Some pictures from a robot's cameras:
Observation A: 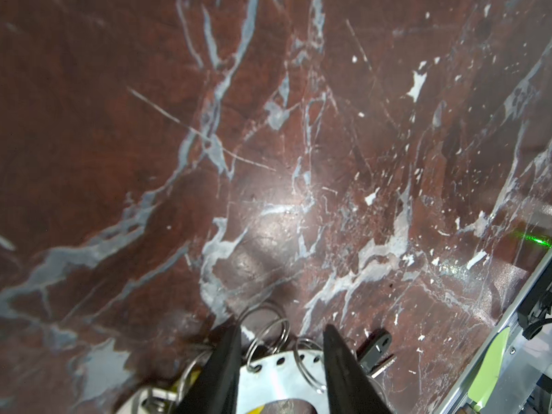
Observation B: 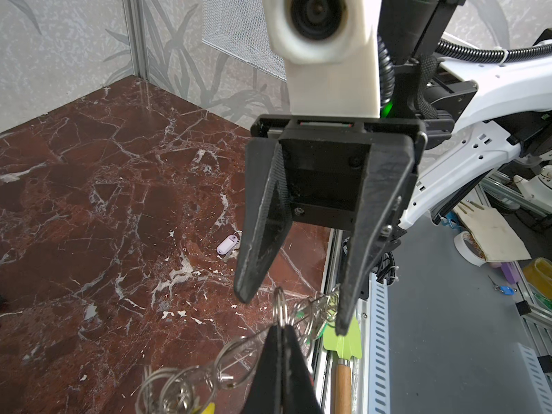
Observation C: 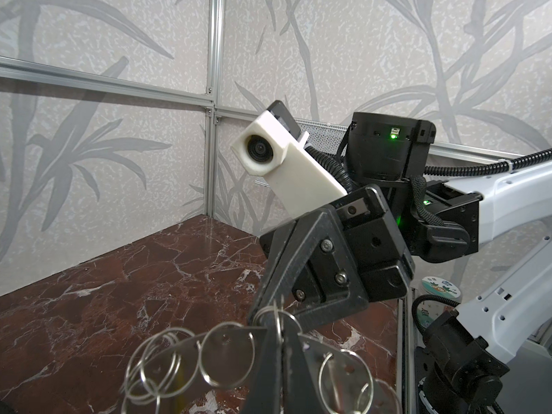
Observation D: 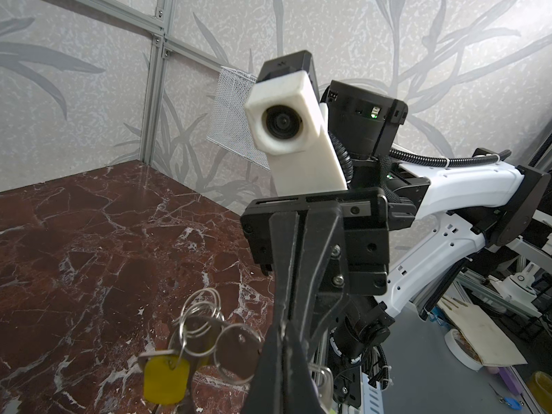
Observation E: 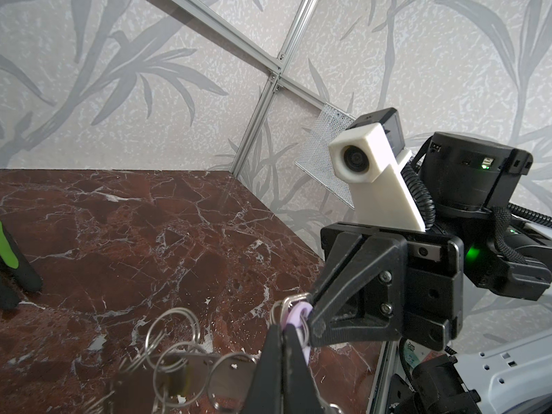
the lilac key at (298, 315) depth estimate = 13 cm.
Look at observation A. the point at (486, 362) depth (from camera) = 27 cm.
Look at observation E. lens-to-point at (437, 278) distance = 15 cm.
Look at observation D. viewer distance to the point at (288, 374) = 7 cm.
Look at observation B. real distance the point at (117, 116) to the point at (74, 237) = 34 cm.
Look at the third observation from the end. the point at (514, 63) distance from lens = 46 cm.
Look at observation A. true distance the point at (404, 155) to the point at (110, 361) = 14 cm.
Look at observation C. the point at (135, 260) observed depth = 60 cm.
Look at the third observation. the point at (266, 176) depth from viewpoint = 18 cm.
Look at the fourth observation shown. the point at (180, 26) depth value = 68 cm.
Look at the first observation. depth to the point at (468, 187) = 15 cm.
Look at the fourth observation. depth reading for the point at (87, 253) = 46 cm.
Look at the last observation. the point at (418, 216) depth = 16 cm.
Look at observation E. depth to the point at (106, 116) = 52 cm.
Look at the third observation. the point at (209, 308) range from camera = 50 cm.
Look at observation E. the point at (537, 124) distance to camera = 49 cm.
